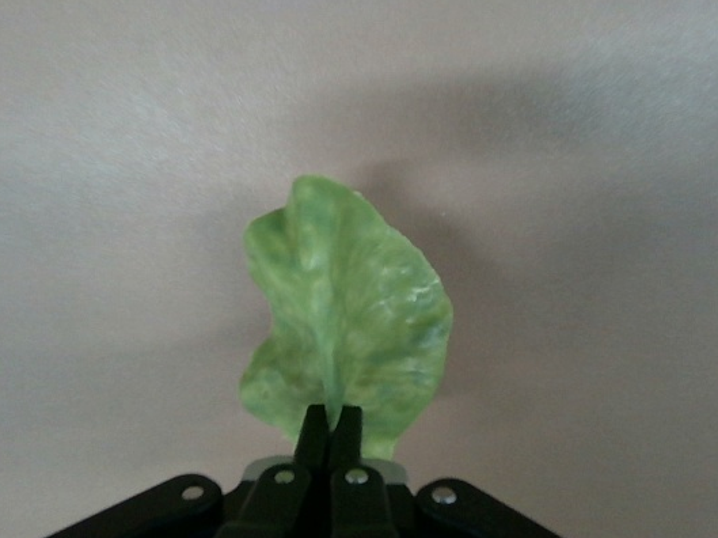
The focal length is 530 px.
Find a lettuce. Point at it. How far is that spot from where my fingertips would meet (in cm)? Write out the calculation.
Where the fingertips would meet: at (333, 452), depth ≈ 16.4 cm
Lettuce: at (346, 322), depth ≈ 15.9 cm
Forward = object depth - fingertip depth = 15.9 - 16.4 = -0.5 cm
Right of the fingertips ≈ 0.4 cm
Down from the fingertips ≈ -4.1 cm
Straight-line distance = √(forward² + right² + down²) = √((-0.5)² + 0.4² + (-4.1)²) = 4.1 cm
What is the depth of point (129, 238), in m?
0.231
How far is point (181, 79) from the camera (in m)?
0.217
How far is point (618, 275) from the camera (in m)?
0.239
